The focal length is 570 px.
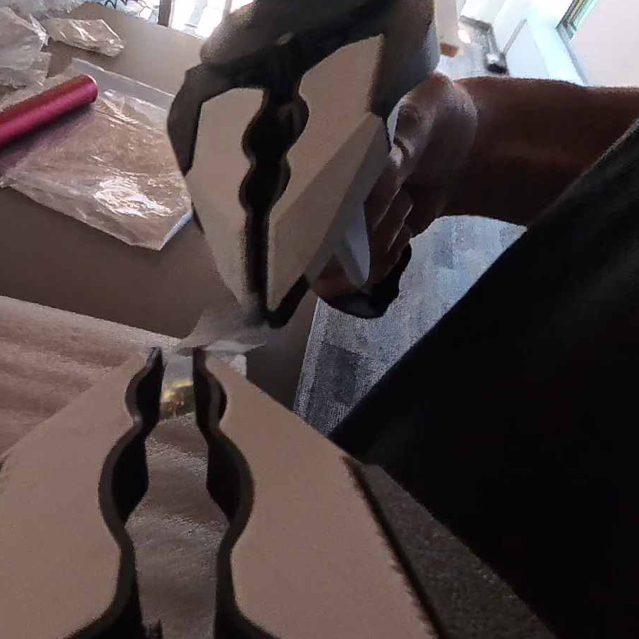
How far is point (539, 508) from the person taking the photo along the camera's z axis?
19.2cm

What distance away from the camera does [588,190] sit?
9.69 inches

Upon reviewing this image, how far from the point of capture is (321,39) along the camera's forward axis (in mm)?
212

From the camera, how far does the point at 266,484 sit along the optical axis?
8.9 centimetres

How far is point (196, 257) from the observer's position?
348 millimetres

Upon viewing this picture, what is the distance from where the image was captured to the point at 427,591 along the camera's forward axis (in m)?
0.075

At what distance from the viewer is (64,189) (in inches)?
13.48

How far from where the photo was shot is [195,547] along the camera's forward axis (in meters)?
0.206

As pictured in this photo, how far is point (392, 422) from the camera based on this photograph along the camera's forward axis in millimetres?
255
